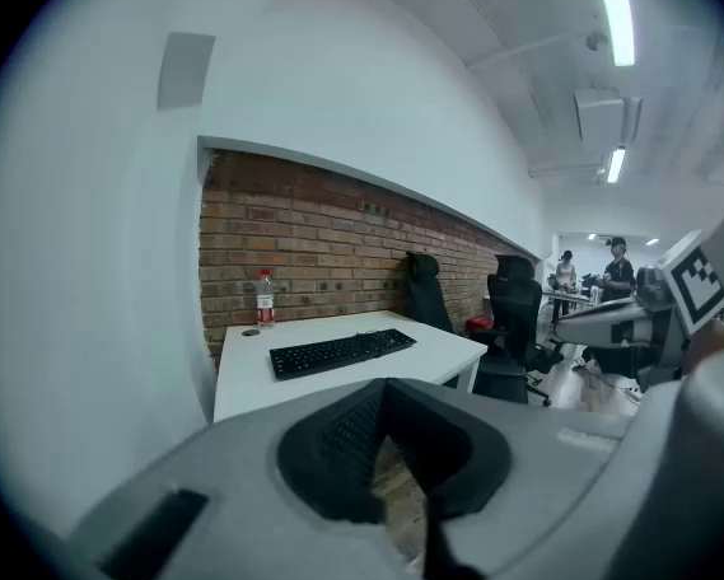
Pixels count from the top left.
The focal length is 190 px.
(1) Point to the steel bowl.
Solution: No steel bowl in view, so I can't say.
(2) If I drew a straight line from the spot at <389, 304> to the spot at <447, 304>, how long would it be? Use centimeters. Answer in a sentence.
Solution: The straight-line distance between the spot at <389, 304> and the spot at <447, 304> is 61.5 centimeters.
(3) Checking: how far is the spot at <513, 146> from my camera right now? Use centimeters. Answer in a sentence.
Solution: Looking through the camera, the spot at <513, 146> is about 177.1 centimeters away.
(4) quick q: the keyboard under 120 centimeters from the cam?
Solution: Yep
